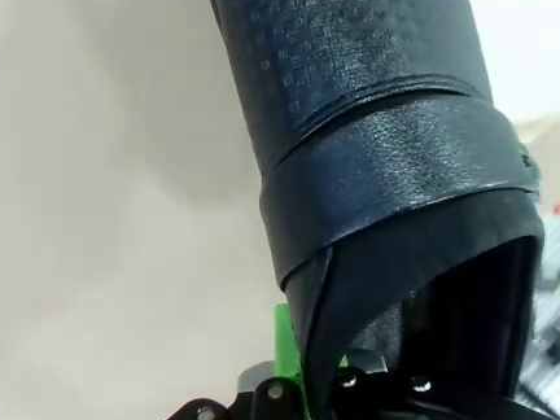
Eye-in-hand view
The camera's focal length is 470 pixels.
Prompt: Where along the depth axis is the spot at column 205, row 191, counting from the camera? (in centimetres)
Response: The range from the camera to the spot at column 205, row 191 is 38.1 centimetres.

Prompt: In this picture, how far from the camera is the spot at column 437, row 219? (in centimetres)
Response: Along the camera's viewing axis, the spot at column 437, row 219 is 9.5 centimetres out.

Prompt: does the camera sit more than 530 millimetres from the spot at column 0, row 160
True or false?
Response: false

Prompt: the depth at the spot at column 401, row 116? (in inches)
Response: Looking through the camera, the spot at column 401, row 116 is about 4.0 inches away.

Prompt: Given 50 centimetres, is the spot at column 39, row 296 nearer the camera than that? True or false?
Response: true

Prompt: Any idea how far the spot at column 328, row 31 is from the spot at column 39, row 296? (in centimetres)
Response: The estimated distance from the spot at column 39, row 296 to the spot at column 328, row 31 is 35.1 centimetres.

